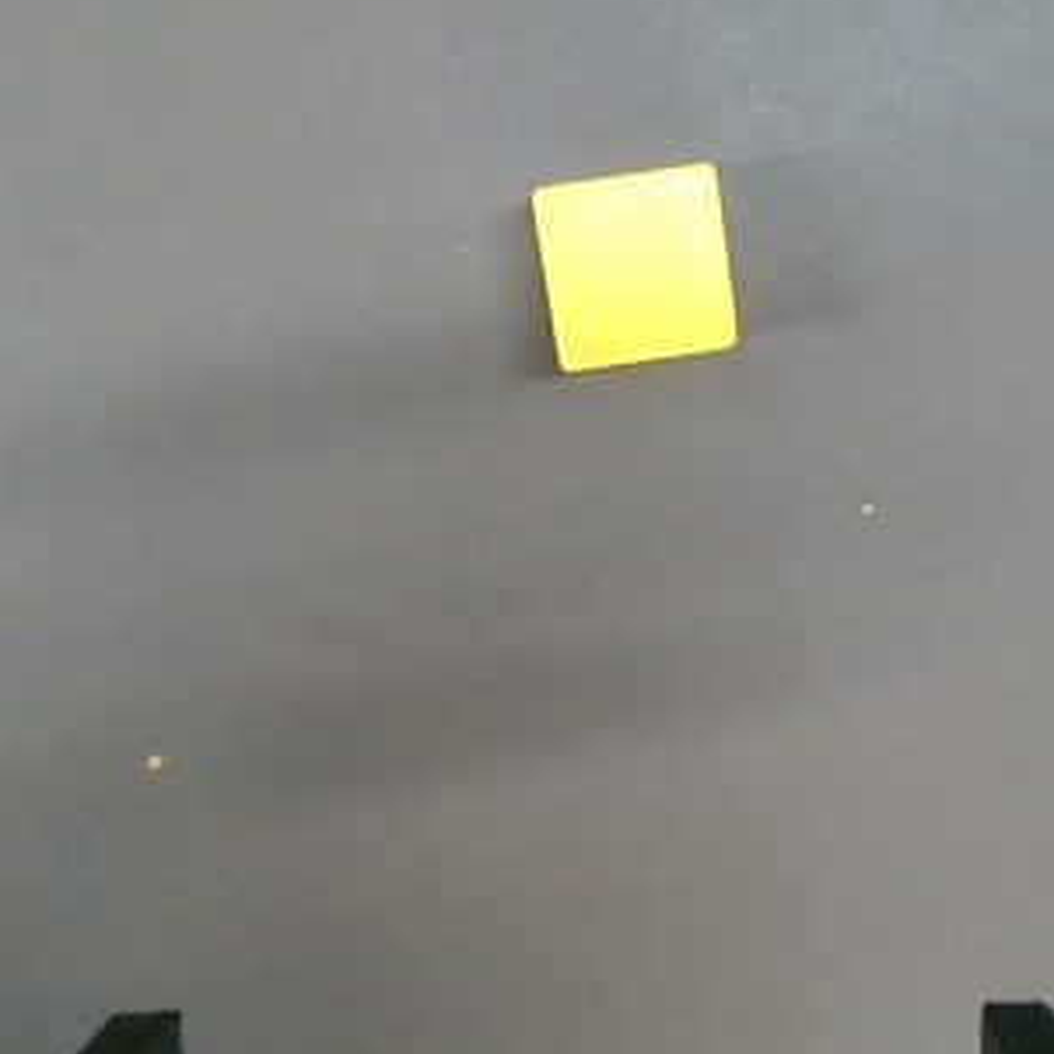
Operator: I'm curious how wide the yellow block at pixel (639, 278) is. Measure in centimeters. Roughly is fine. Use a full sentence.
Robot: The width of the yellow block at pixel (639, 278) is 5 cm.
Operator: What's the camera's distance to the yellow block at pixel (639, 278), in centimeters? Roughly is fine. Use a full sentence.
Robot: The camera sees the yellow block at pixel (639, 278) at a depth of 37 cm.
